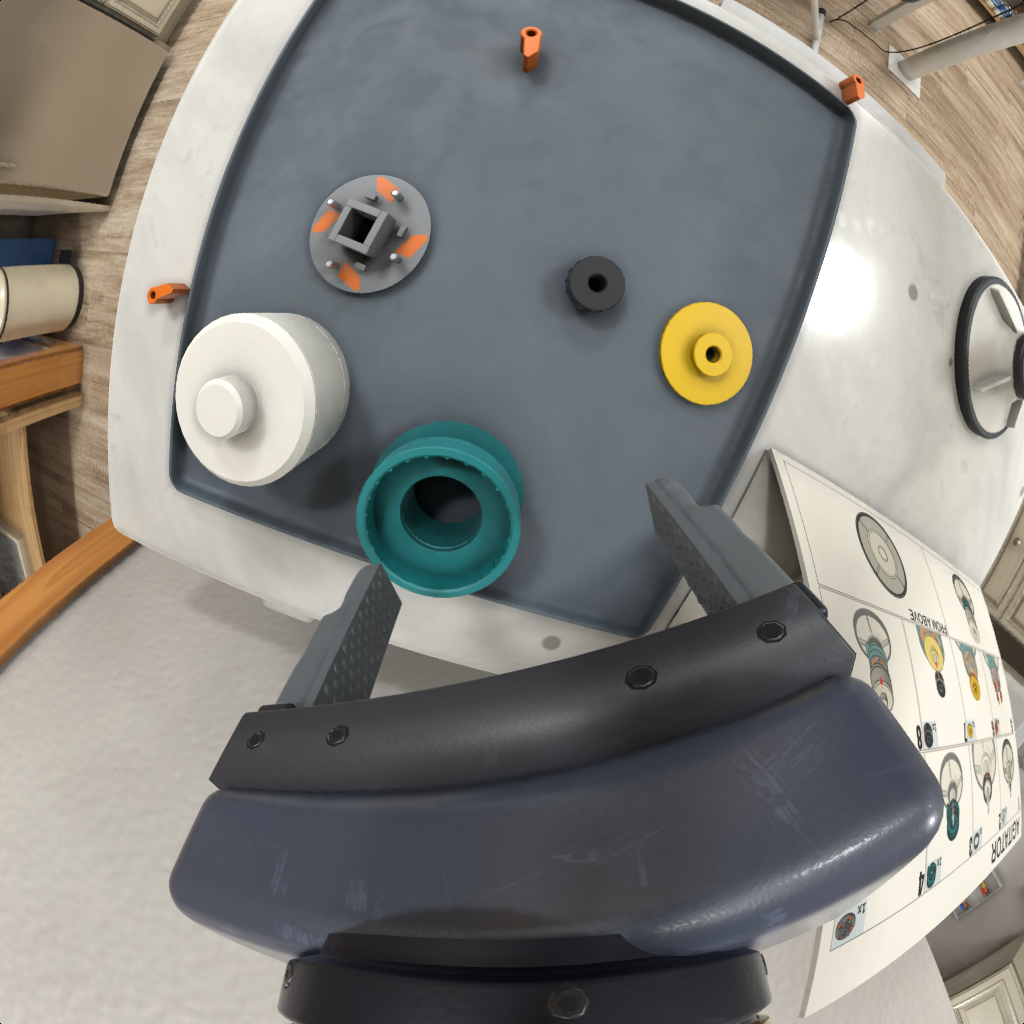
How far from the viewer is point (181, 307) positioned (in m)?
0.197

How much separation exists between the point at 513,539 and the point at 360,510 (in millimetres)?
73

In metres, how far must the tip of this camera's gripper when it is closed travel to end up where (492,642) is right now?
0.161

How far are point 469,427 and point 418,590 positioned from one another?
0.086 m

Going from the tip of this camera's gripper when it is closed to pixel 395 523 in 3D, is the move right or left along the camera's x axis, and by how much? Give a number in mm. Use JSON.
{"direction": "left", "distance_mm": 60}

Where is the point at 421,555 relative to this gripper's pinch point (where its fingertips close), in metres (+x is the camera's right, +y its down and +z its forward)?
(-0.048, 0.010, 0.066)

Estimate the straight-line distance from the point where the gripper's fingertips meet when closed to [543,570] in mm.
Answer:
116

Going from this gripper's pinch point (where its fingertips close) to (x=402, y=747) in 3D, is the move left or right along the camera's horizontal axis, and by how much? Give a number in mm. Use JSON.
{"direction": "left", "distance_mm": 18}

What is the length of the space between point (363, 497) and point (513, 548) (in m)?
0.074

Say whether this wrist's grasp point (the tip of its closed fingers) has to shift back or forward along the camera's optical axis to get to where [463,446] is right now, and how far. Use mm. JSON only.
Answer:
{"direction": "forward", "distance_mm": 37}

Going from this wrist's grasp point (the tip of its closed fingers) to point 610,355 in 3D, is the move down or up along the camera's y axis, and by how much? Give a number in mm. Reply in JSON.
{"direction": "up", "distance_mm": 95}

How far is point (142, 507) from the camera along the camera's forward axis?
251 millimetres

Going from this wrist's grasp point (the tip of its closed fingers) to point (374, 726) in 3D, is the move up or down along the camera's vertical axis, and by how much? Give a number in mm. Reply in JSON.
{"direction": "down", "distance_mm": 22}

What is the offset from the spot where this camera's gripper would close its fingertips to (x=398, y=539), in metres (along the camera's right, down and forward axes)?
(-0.059, 0.001, 0.062)

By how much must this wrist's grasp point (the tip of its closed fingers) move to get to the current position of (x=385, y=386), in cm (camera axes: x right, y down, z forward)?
(-6.9, -8.0, 6.6)

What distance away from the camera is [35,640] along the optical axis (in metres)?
0.233

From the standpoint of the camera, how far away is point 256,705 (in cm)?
33.1

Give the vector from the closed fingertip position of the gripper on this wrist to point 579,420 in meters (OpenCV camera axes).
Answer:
(0.035, -0.062, 0.075)

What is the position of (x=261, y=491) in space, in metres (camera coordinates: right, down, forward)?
(-0.158, -0.013, 0.244)

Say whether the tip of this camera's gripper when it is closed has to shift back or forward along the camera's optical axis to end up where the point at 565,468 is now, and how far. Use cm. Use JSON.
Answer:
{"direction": "forward", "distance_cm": 8.6}
